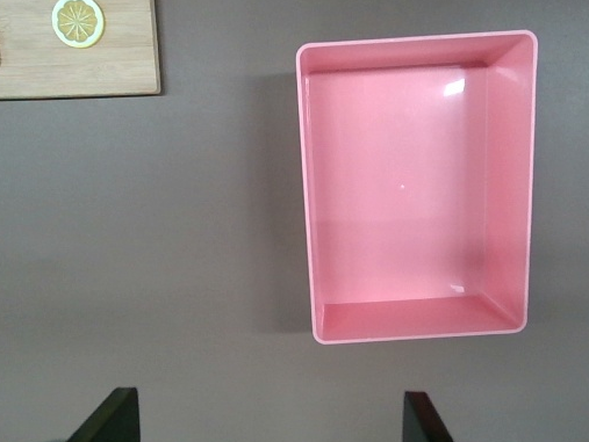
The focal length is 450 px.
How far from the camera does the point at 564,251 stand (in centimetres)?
57.7

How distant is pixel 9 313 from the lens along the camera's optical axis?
0.612 meters

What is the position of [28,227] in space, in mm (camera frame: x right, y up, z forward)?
(-347, -9, 591)

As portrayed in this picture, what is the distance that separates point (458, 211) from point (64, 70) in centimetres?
51.3

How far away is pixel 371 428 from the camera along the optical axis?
2.061 ft

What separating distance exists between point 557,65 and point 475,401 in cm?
45.6

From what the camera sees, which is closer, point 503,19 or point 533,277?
point 503,19

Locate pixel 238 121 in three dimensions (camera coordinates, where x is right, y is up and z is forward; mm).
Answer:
(-68, 123, 561)

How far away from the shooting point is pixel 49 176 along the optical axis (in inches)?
22.78

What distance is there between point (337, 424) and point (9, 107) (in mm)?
600

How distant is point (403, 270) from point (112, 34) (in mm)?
459

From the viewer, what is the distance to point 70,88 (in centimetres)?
54.9

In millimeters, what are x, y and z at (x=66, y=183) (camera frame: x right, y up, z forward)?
(-290, 47, 580)

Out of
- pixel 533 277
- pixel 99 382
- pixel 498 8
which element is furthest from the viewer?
pixel 99 382

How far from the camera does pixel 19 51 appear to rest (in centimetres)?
54.1

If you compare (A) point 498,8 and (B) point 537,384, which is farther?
(B) point 537,384

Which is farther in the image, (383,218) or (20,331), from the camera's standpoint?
(20,331)

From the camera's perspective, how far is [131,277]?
0.599 metres

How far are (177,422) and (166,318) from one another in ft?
0.522

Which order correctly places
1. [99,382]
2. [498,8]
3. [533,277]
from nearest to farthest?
[498,8], [533,277], [99,382]

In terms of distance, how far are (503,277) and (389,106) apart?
0.822 feet

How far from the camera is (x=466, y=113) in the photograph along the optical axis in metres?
0.550

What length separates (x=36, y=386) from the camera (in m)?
0.630
